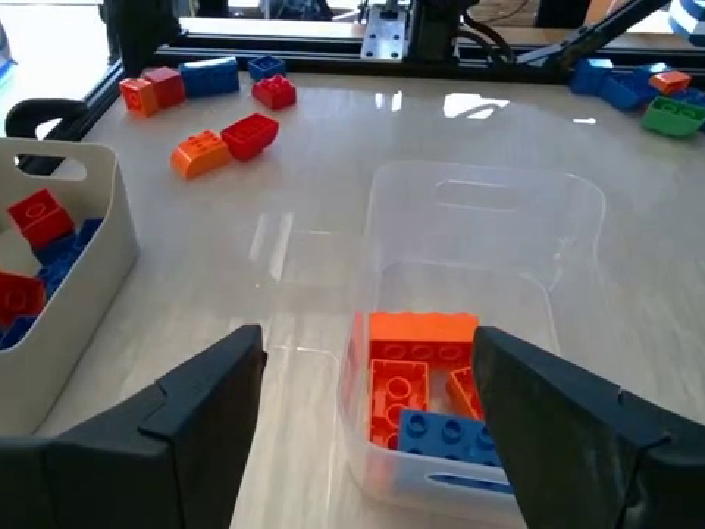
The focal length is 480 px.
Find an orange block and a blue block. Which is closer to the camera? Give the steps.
Orange block: pixel (200, 155), depth ≈ 43.1 cm
Blue block: pixel (210, 75), depth ≈ 53.5 cm
Compare the depths: 43.1 < 53.5
Closer to the camera: orange block
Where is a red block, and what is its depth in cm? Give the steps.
Position in the image: (250, 134)
Endpoints: (230, 148), (275, 121)
Apparent size = √((275 − 230)² + (148 − 121)²) = 52 px
True size ≈ 5.3 cm
Depth = focal length × true size ÷ apparent size = 480 × 5.3 ÷ 52 = 48.9 cm
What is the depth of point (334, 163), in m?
0.450
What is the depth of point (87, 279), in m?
0.300
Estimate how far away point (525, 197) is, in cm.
31.0
